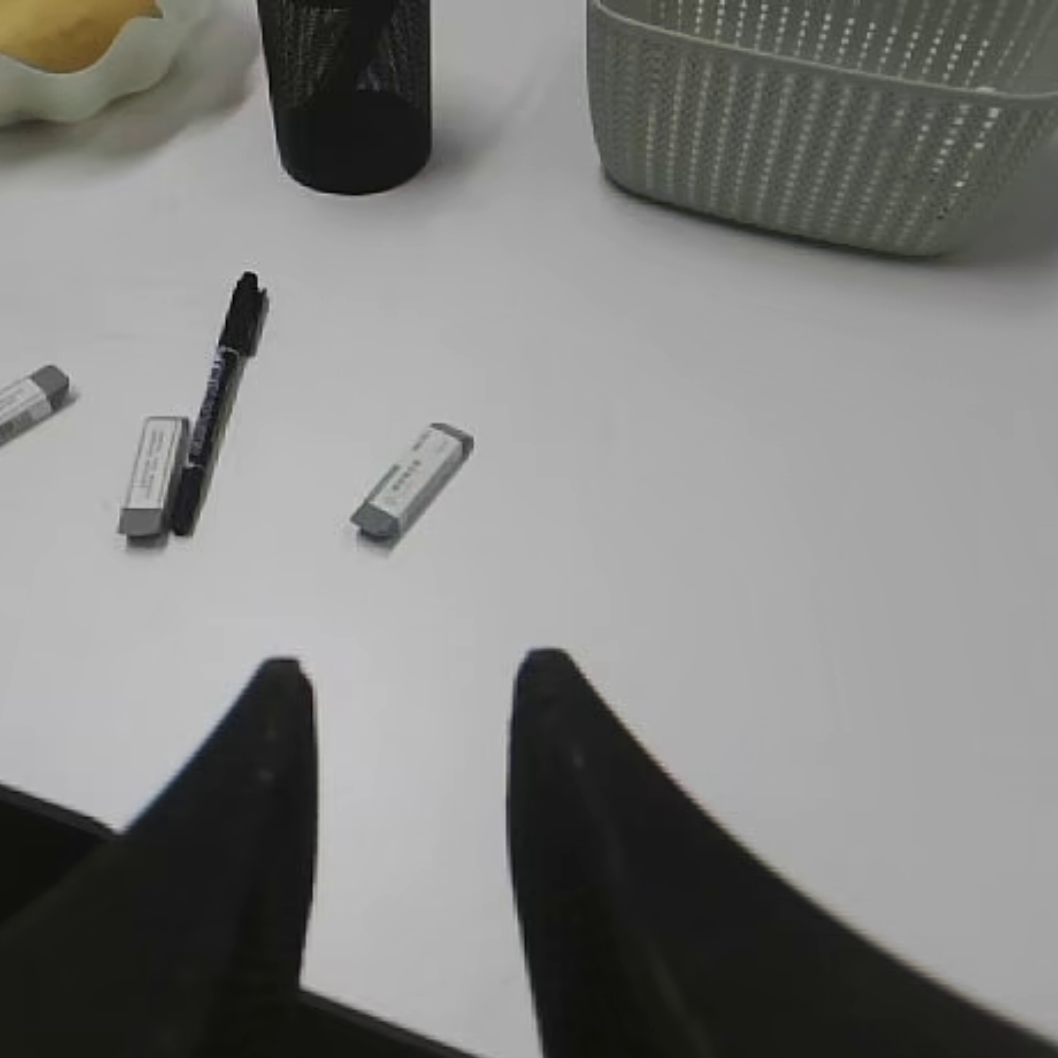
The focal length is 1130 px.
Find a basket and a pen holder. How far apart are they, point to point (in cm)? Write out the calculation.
Basket: pixel (868, 125), depth ≈ 44.3 cm
Pen holder: pixel (346, 58), depth ≈ 48.4 cm
Gap in the image plane ≈ 21.1 cm
Depth gap = 48.4 - 44.3 = 4.1 cm
Straight-line distance = √(gap in the image plane² + depth gap²) = √(21.1² + 4.1²) = 21.5 cm
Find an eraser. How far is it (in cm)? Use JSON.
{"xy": [408, 488], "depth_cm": 41.1}
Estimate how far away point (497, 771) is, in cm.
35.3
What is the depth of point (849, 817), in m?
0.340
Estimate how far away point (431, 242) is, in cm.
51.0
